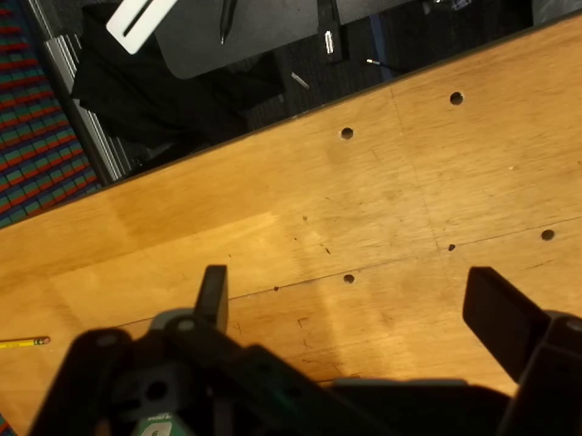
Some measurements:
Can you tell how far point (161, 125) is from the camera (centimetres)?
96.7 cm

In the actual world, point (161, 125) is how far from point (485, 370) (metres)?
0.795 m

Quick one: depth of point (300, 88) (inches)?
41.5 in

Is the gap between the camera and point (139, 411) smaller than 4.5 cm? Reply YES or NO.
NO

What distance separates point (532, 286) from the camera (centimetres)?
37.8 cm

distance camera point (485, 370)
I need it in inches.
16.7 in

